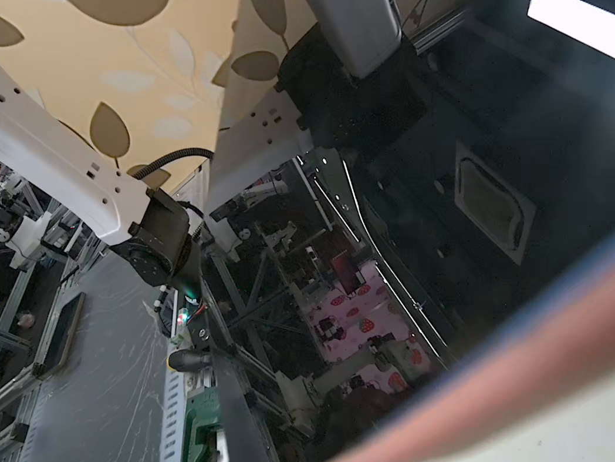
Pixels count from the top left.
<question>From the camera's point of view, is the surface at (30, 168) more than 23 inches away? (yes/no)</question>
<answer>No.</answer>
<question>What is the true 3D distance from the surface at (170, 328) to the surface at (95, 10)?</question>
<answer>18.0 inches.</answer>
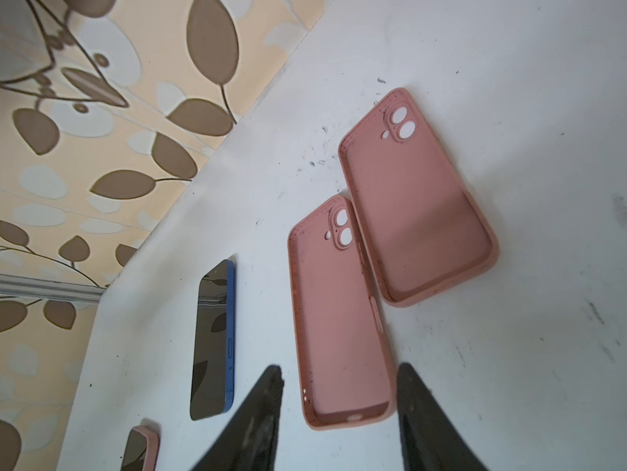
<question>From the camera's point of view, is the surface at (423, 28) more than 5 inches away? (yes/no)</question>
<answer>Yes.</answer>
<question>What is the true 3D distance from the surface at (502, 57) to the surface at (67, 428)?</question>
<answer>36.7 inches.</answer>
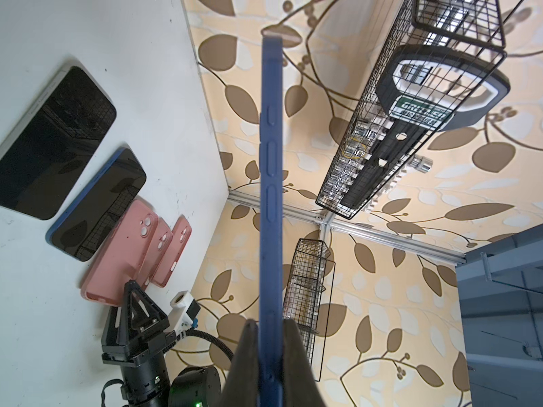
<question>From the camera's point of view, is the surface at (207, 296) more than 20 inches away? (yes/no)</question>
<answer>Yes.</answer>
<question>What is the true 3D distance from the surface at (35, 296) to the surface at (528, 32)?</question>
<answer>28.2 inches.</answer>
